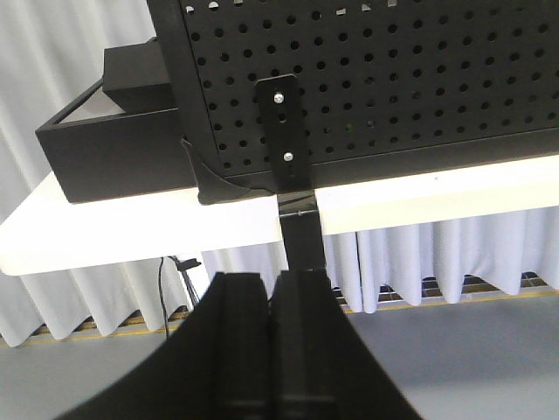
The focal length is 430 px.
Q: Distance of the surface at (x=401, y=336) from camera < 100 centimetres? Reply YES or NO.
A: NO.
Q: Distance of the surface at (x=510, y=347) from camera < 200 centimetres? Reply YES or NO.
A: YES.
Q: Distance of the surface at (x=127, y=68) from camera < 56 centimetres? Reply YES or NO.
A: YES.
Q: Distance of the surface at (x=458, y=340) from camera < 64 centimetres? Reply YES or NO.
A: NO.
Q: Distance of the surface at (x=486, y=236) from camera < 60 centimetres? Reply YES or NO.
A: NO.
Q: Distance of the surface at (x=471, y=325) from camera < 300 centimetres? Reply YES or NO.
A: YES.
